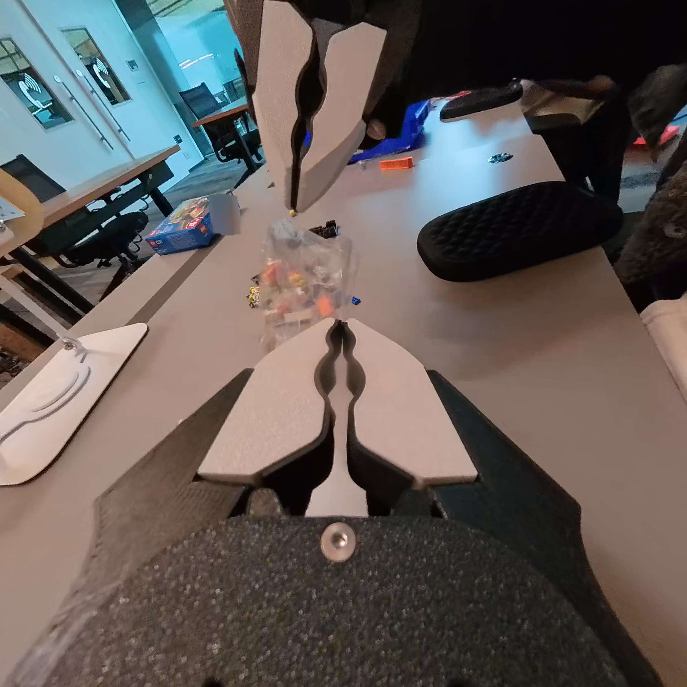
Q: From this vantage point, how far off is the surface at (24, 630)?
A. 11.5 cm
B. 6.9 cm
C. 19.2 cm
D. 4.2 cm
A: C
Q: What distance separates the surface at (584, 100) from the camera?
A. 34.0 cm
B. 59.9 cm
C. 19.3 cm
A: B
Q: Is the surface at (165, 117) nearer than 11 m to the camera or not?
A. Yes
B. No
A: A
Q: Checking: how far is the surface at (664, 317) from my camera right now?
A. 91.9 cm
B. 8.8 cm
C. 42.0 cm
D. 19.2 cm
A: D
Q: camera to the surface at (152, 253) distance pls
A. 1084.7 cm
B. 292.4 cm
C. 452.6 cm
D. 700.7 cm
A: B
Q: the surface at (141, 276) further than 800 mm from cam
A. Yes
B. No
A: B
